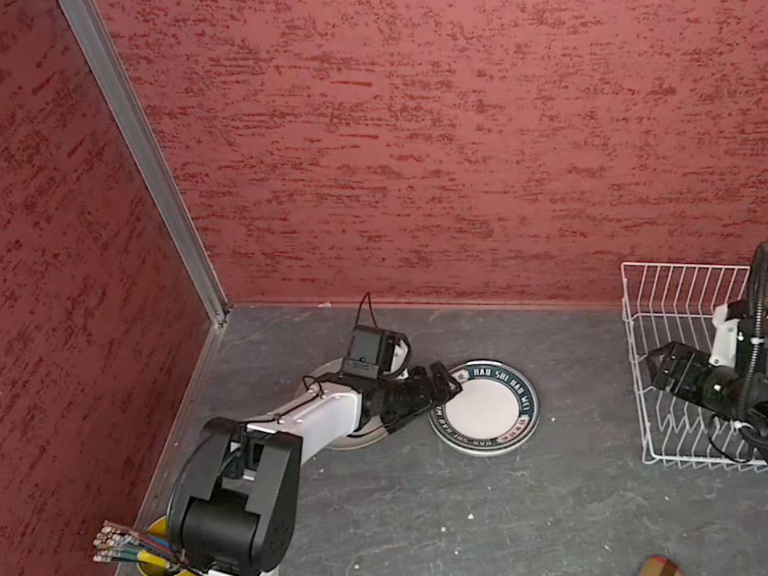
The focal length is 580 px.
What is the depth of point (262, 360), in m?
1.16
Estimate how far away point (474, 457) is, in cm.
100.7
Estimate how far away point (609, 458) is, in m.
1.02
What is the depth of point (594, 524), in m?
0.94
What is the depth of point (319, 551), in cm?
90.4
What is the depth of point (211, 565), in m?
0.55
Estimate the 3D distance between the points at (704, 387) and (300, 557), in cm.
64.0
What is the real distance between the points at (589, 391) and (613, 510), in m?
0.25
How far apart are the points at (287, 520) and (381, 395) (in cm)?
27.0
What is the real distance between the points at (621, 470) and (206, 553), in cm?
68.8
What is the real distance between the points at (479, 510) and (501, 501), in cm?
4.0
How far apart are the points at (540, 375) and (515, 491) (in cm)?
26.3
